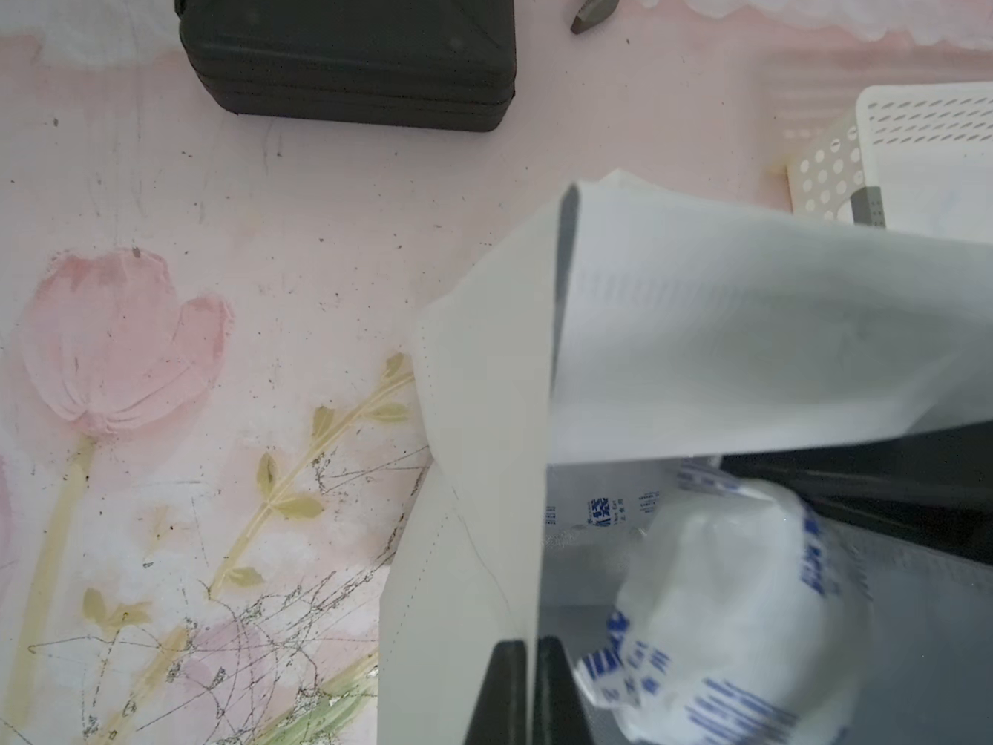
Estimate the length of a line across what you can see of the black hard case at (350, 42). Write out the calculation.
Real size ≈ 18.4 cm
Endpoints: (182, 42), (516, 42)
Size in pixels = 516 - 182 = 334 px
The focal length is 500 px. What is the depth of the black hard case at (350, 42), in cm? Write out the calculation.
Depth = focal length · real size / size in pixels = 500 · 18.4 / 334 = 27.5 cm
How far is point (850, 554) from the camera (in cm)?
12.2
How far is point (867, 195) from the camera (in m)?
0.333
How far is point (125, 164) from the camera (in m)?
0.311
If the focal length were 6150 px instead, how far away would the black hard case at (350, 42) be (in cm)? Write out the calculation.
Depth = focal length · real size / size in pixels = 6150 · 18.4 / 334 = 338.8 cm
